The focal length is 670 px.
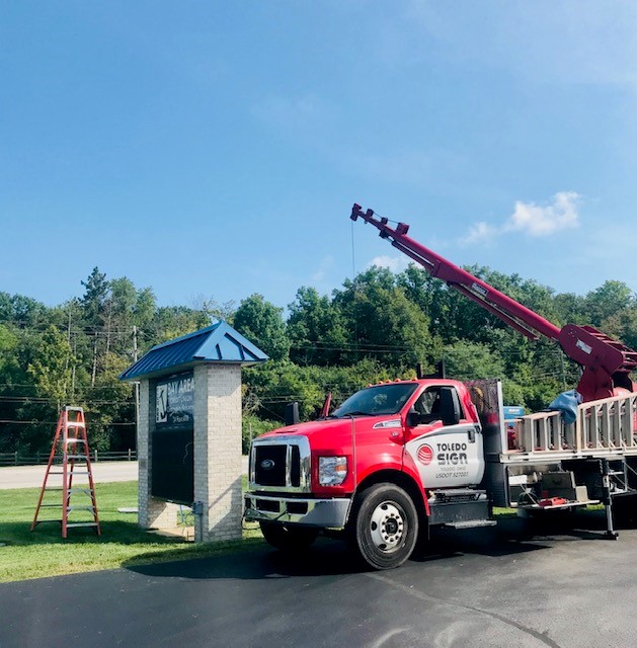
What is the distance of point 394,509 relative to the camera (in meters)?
8.46

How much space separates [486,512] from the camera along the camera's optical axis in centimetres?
941

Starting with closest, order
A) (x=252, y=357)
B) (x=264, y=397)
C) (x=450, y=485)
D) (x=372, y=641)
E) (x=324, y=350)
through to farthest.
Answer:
(x=372, y=641) → (x=450, y=485) → (x=252, y=357) → (x=264, y=397) → (x=324, y=350)

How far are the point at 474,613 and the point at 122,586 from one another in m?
4.04

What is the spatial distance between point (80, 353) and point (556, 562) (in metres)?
69.6

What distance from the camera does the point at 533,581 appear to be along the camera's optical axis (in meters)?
7.61

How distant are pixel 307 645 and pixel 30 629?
2.71 m

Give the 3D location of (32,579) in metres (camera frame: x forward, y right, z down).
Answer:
(8.31, -3.55, 3.18)

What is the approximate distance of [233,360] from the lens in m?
10.8

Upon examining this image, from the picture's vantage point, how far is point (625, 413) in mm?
11344

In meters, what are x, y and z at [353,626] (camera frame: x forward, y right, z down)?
(6.04, 0.32, 2.73)

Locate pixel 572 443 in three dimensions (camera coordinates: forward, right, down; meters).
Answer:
(10.66, 4.05, 1.91)

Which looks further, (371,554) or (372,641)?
(371,554)

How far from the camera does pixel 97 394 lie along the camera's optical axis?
59750 mm

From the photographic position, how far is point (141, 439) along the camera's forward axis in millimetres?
13359

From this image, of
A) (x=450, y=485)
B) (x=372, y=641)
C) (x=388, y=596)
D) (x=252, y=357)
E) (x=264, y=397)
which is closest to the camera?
(x=372, y=641)

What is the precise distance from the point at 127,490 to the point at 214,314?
4438 centimetres

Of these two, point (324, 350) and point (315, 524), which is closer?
point (315, 524)

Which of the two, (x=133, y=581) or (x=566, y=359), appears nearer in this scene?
(x=133, y=581)

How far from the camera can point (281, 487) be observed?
28.3 ft

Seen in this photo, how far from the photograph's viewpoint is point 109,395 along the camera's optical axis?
5975 cm

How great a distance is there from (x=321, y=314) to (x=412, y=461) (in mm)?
64649

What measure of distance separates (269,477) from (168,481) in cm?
375
